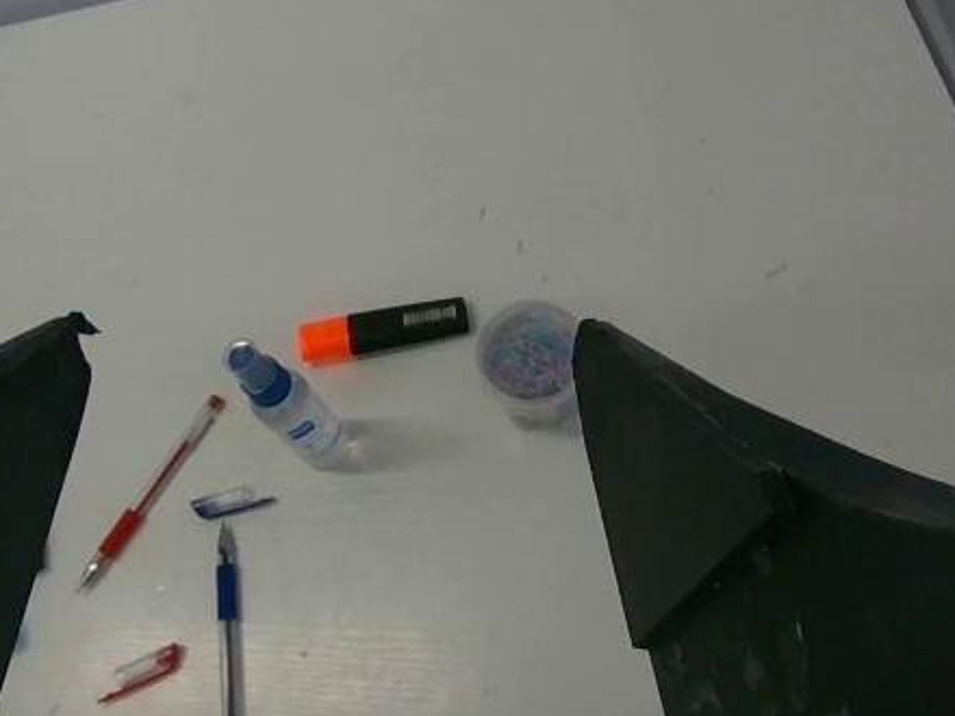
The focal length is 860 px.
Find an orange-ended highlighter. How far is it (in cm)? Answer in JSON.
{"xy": [380, 330], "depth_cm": 52.0}
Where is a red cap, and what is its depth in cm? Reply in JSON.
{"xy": [324, 341], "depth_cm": 52.7}
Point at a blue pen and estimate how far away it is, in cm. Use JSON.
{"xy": [226, 576], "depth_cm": 47.4}
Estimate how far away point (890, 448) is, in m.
0.423
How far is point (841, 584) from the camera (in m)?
0.067
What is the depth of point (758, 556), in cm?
8.1
